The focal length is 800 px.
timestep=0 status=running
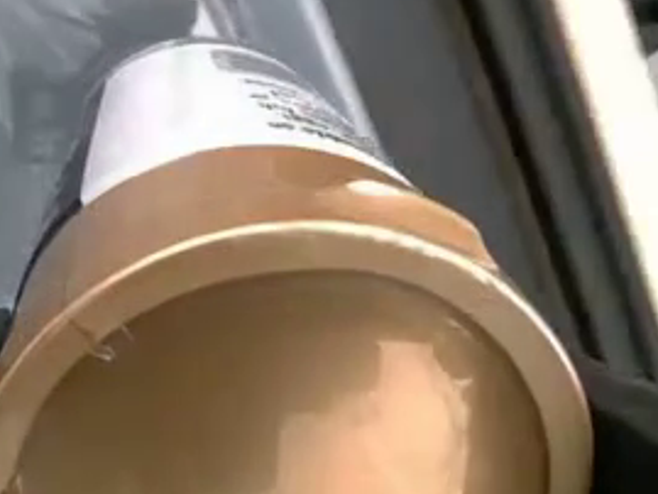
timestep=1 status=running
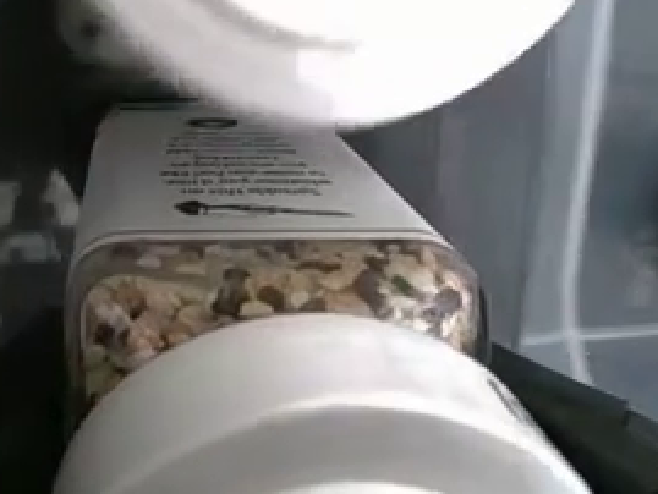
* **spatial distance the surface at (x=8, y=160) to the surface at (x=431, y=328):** 10.6 centimetres
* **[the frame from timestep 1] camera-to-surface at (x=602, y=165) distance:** 19.1 centimetres
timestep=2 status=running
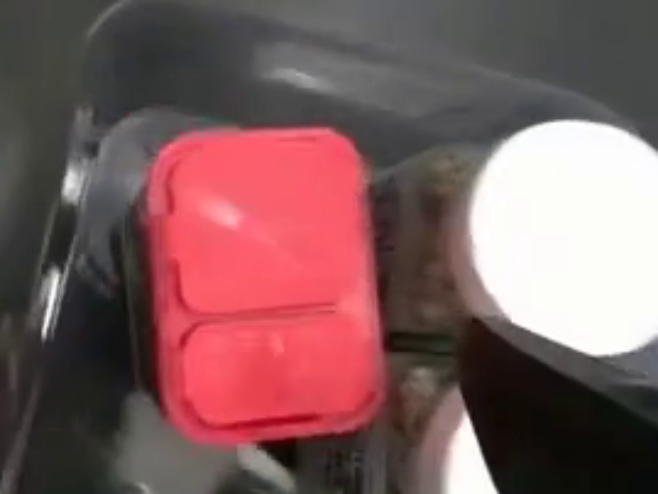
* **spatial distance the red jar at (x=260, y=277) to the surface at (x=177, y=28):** 13.3 centimetres
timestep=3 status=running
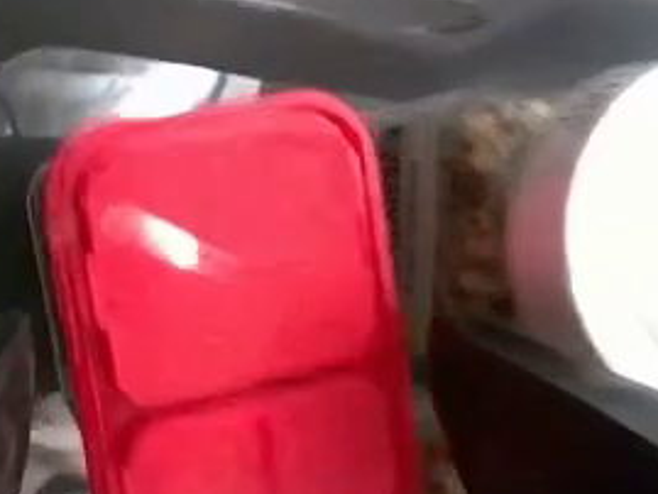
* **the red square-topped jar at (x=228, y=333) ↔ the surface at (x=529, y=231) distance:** 3.9 centimetres
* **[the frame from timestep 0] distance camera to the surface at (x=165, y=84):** 13.3 centimetres
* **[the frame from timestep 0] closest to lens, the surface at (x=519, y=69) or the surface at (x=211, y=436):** The surface at (x=211, y=436)
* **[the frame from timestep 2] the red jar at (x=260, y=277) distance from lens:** 16.6 centimetres
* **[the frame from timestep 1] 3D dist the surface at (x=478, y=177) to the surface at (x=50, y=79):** 9.5 centimetres
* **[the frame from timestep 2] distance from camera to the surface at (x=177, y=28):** 26.5 centimetres
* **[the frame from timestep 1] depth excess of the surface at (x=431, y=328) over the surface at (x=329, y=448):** 2.2 centimetres
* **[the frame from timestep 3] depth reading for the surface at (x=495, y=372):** 9.7 centimetres
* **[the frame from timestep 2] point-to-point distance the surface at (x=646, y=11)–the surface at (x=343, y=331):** 21.5 centimetres
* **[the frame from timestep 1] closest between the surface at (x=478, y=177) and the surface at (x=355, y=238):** The surface at (x=355, y=238)
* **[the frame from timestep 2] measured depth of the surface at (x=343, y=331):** 17.0 centimetres
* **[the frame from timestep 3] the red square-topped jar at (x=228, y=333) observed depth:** 10.3 centimetres
